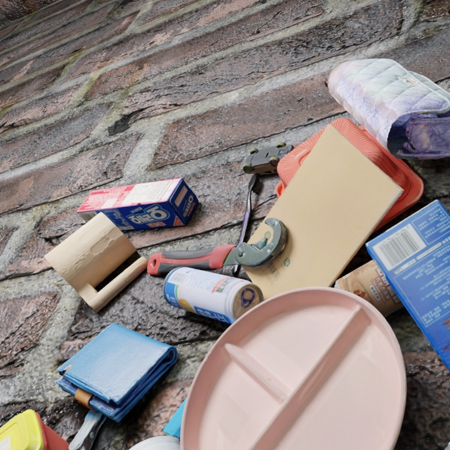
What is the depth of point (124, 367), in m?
0.677
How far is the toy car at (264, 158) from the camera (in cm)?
87.6
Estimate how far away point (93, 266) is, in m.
0.811
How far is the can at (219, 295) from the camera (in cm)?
69.8
